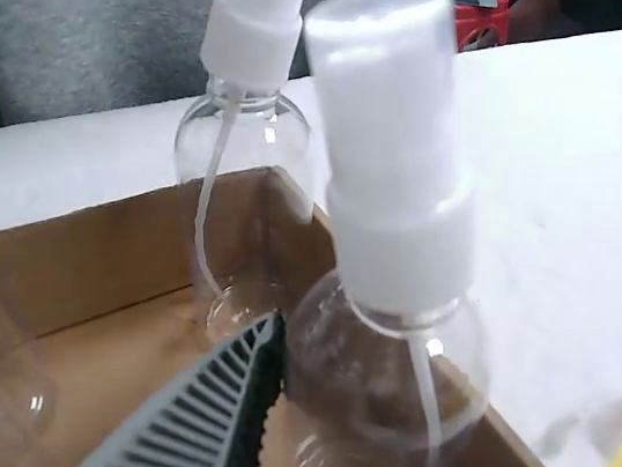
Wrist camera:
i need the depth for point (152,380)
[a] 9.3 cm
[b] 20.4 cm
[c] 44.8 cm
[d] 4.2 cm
b
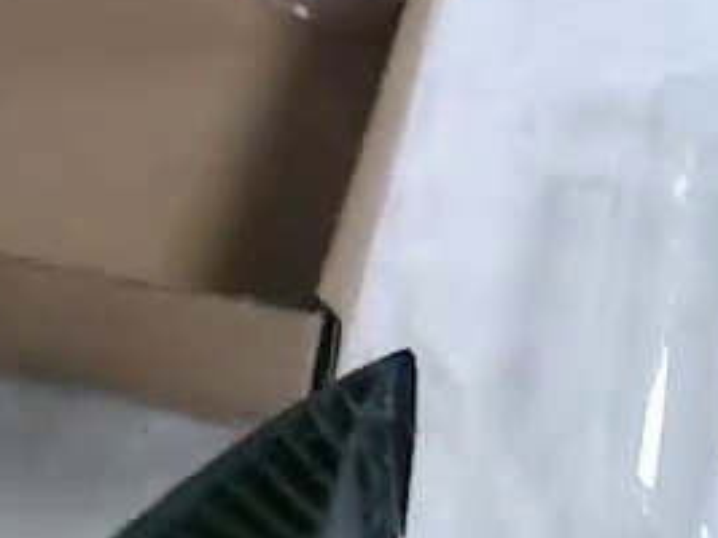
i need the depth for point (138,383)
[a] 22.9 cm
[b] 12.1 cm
a
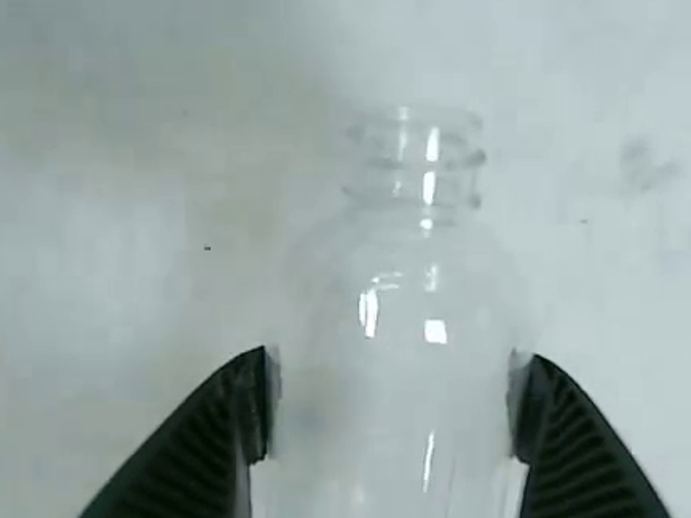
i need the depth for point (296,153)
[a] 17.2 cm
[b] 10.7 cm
a
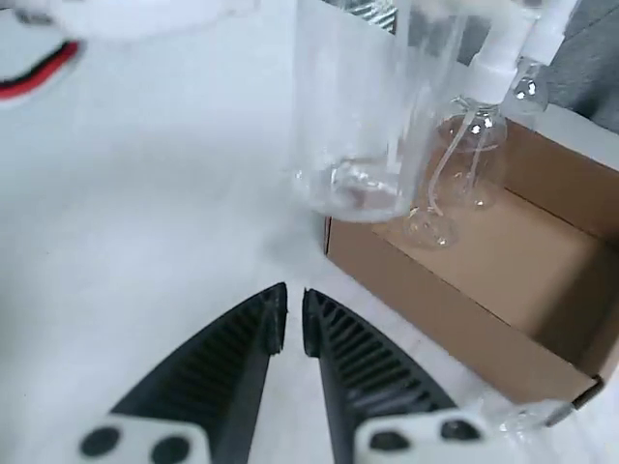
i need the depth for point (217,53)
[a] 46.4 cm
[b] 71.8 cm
a
